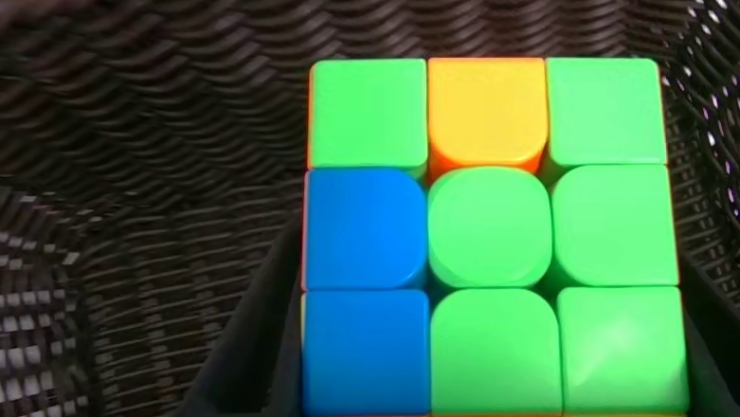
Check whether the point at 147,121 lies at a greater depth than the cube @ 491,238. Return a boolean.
True
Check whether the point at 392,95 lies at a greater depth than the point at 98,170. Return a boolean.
False
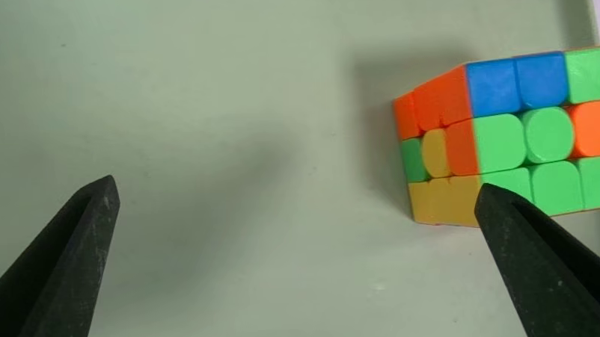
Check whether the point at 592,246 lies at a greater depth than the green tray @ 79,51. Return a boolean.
True
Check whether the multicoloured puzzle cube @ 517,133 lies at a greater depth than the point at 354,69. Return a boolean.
False
